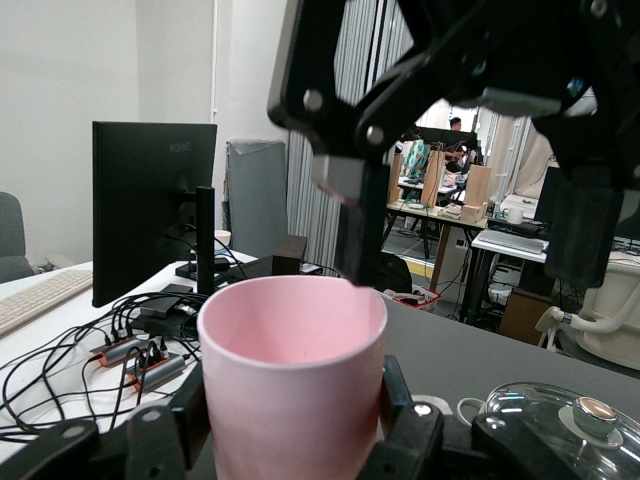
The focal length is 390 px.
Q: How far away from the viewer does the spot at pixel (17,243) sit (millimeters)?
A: 1480 mm
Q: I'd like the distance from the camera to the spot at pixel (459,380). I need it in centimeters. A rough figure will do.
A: 83 cm
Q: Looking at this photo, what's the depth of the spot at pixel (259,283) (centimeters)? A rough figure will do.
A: 15 cm
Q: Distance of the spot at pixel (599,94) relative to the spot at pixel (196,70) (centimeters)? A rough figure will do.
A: 231 cm
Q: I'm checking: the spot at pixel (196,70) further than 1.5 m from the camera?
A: yes
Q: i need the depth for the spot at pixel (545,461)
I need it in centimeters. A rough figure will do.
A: 9 cm
